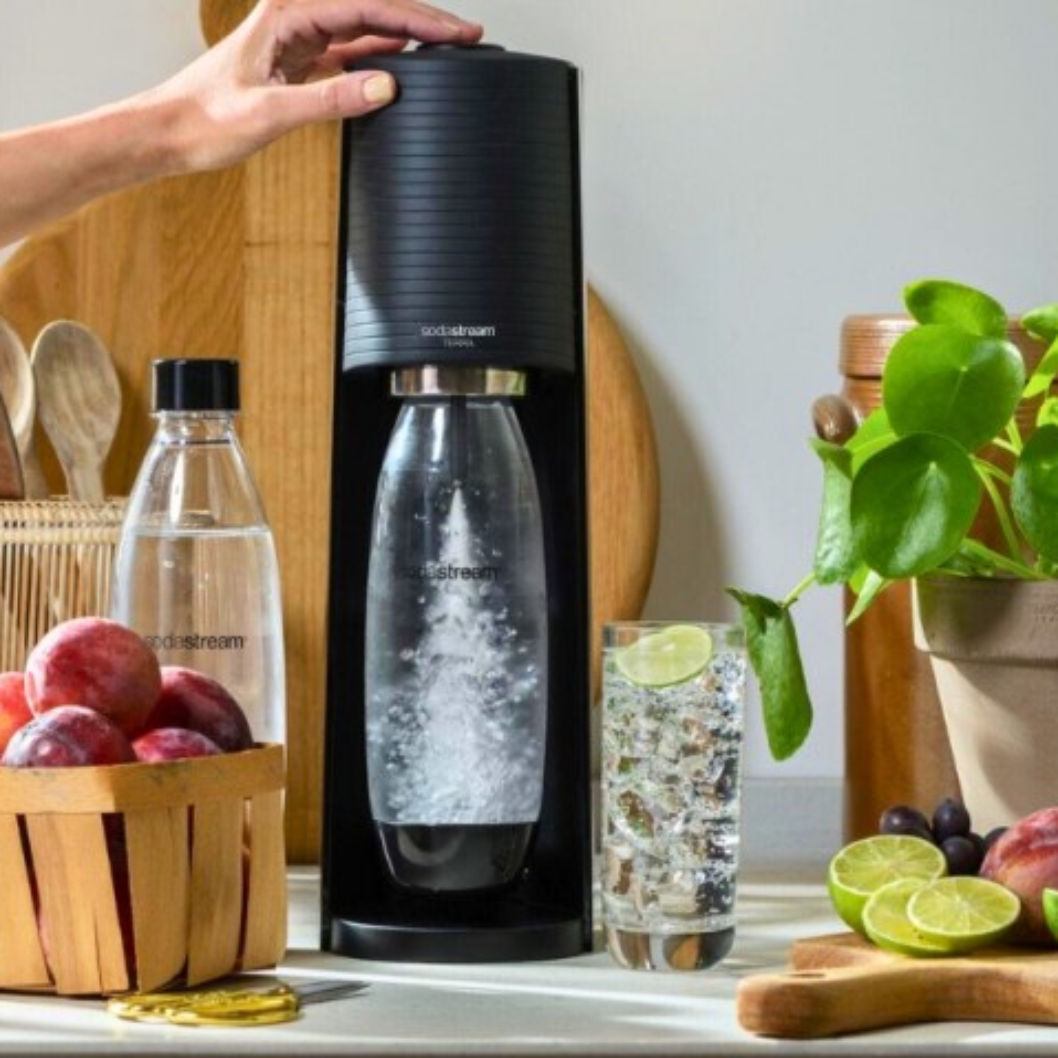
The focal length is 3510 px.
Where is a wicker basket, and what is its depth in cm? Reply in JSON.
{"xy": [89, 873], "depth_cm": 150.9}
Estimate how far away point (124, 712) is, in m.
1.553
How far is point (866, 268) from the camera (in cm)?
201.9
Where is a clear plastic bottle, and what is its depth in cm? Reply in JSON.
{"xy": [453, 637], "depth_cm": 162.9}
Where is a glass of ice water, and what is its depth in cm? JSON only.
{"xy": [672, 791], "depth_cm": 157.4}
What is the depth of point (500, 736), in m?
1.627
